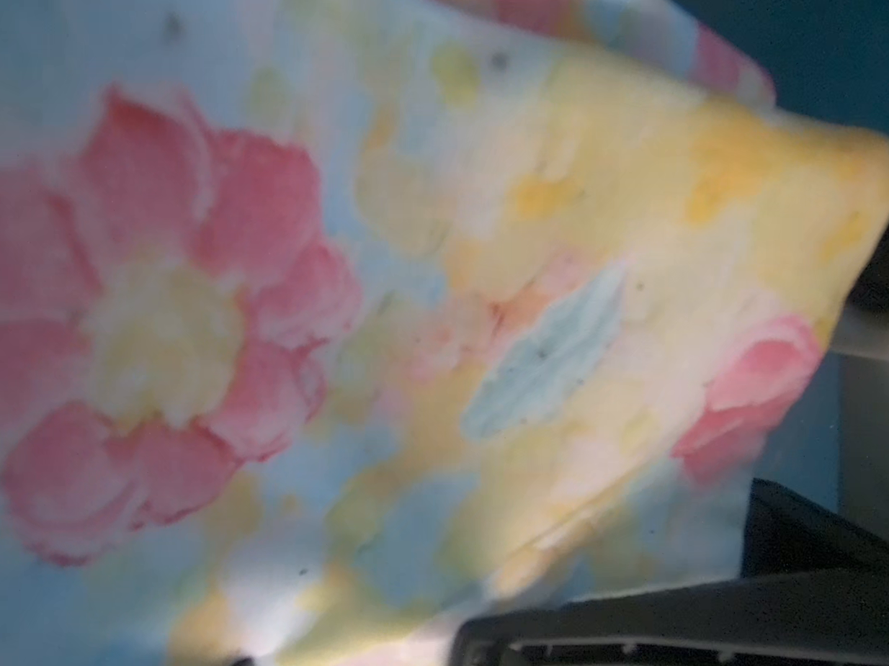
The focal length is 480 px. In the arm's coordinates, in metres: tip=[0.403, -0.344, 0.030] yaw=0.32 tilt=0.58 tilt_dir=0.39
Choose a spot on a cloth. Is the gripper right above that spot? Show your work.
Cloth: at (275, 312)
Where the gripper would land: (358, 606)
Offset right in the image: about -0.013 m
Offset up in the image: about 0.063 m
Image right, in the arm's axes = (cos(yaw), sin(yaw)) = (cos(0.32), sin(0.32)) = (0.949, 0.315)
Image up, in the arm's axes = (-sin(yaw), cos(yaw)) = (-0.315, 0.949)
Move = offset right * image right + offset up * image up = -0.013 * (0.949, 0.315) + 0.063 * (-0.315, 0.949) = (-0.032, 0.056) m
Goal = tip + move = (0.403, -0.344) + (-0.032, 0.056) = (0.371, -0.288) m
Length of the move = sqrt((-0.032)^2 + 0.056^2) = 0.064 m
Lined up (within 0.02 m)? 0.064 >= 0.02, so no
